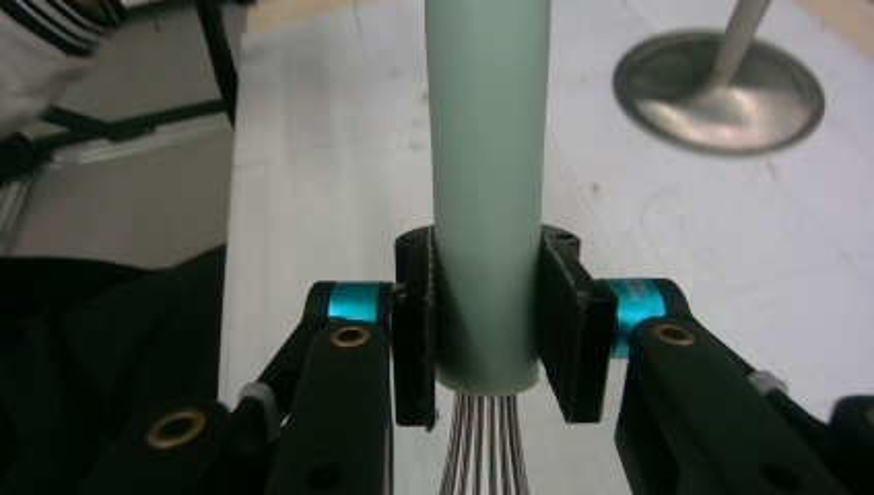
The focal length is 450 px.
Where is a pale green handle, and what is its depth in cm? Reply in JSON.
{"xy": [487, 34], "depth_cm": 8.1}
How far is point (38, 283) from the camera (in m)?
0.429
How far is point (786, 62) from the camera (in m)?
0.338
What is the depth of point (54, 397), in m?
0.355
